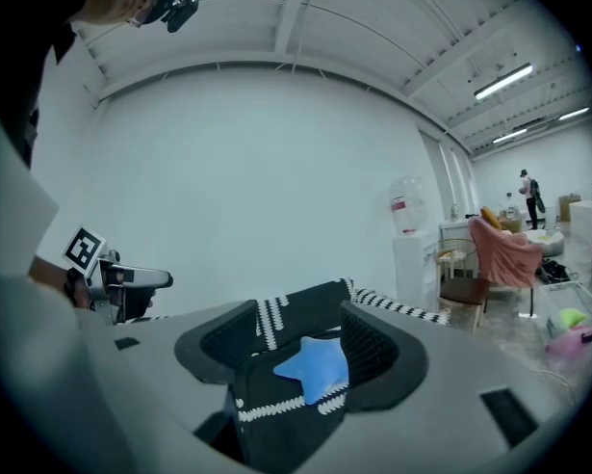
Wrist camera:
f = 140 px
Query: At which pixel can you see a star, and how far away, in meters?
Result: (315,363), 0.416 m
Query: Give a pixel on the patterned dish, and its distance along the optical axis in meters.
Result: not in this picture
